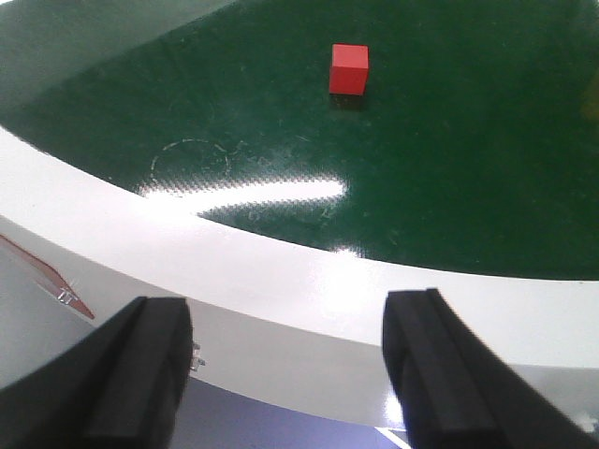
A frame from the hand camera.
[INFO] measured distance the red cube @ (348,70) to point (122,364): 0.403 m
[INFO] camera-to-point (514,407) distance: 0.073 m
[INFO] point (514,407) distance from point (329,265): 0.238 m
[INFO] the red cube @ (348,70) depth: 0.447 m
